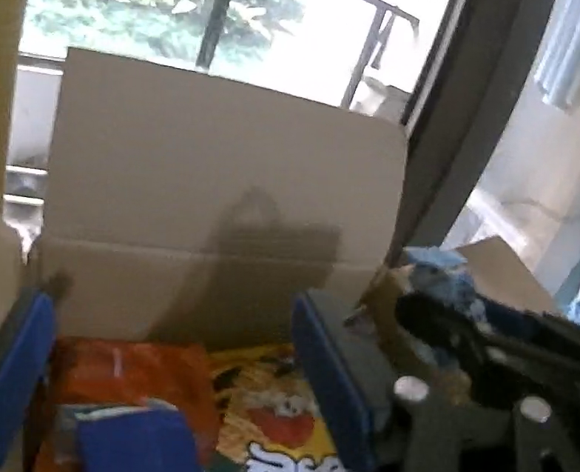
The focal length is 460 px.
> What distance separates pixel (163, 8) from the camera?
1.474 metres
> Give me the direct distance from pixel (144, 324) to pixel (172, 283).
0.039 metres
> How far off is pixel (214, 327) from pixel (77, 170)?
0.151 metres
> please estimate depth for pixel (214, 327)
0.321 metres
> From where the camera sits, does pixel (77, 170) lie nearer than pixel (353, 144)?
Yes
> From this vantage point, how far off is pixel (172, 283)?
0.283 metres
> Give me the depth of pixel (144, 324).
0.293 metres
